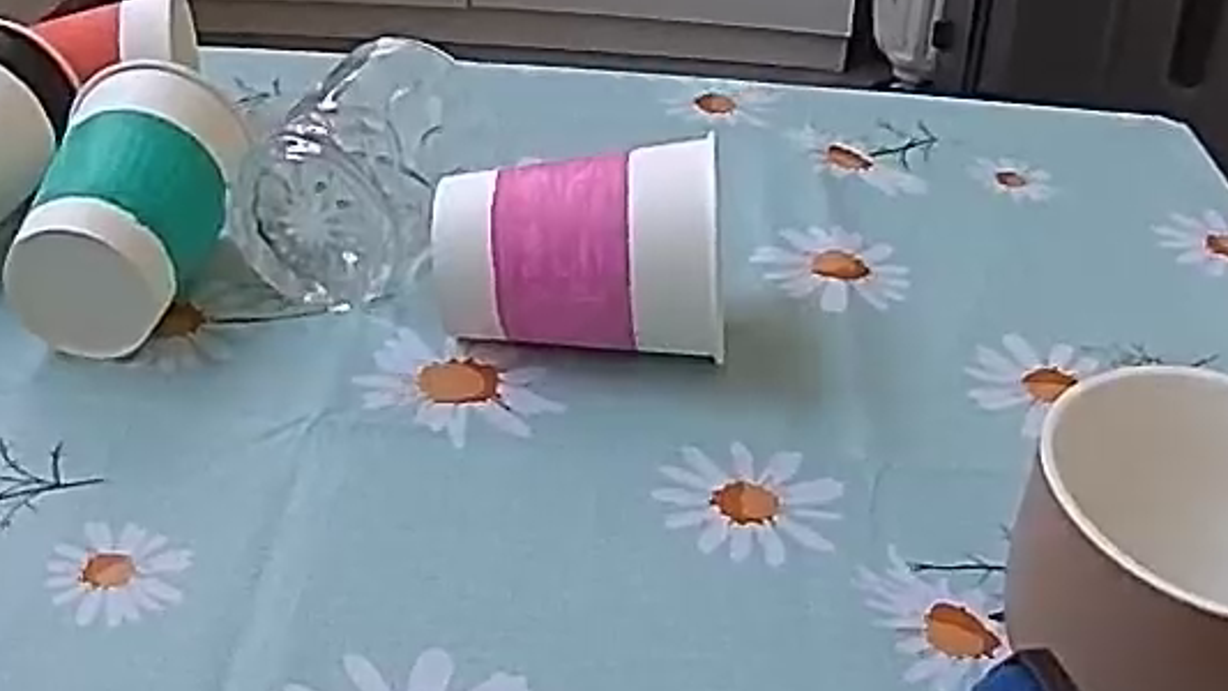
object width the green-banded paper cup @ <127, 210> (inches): 2.4
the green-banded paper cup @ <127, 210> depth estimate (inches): 17.9
